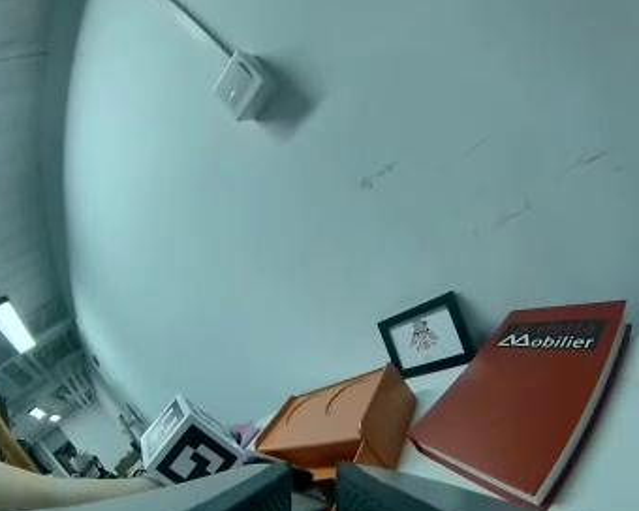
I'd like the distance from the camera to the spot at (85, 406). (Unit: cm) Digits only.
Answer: 312.9
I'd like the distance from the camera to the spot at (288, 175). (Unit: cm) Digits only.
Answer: 52.4
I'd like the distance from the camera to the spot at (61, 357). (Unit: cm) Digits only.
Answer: 311.0
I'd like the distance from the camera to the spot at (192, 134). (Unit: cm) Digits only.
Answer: 61.5
